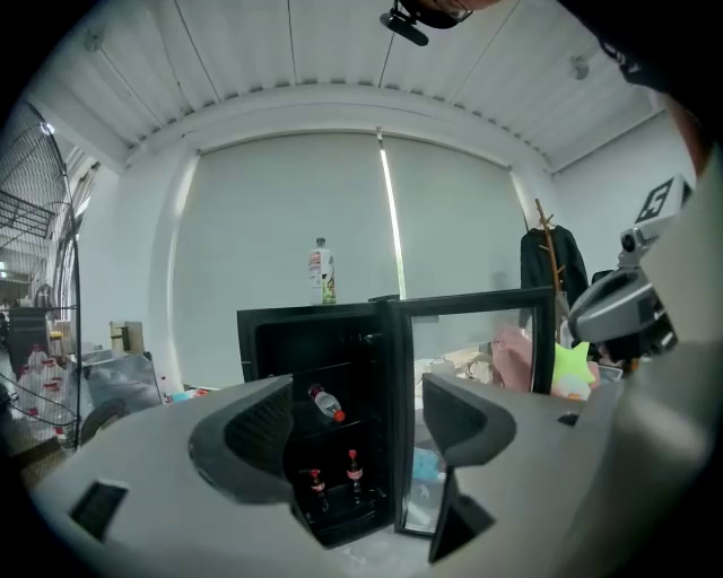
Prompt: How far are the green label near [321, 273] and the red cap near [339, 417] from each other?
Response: Straight line: 454 mm.

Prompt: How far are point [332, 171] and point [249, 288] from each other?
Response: Straight line: 1083 mm.

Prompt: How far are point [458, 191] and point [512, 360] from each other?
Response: Straight line: 1454 mm.

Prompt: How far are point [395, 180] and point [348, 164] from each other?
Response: Straight line: 407 mm.

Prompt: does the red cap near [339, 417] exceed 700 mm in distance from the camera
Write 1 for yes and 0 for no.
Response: 0

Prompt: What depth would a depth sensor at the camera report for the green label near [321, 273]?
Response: I'd say 509 mm.

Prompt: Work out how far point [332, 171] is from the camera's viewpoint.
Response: Its depth is about 1174 mm.

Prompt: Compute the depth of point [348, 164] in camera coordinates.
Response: Point [348, 164] sits about 1194 mm away.

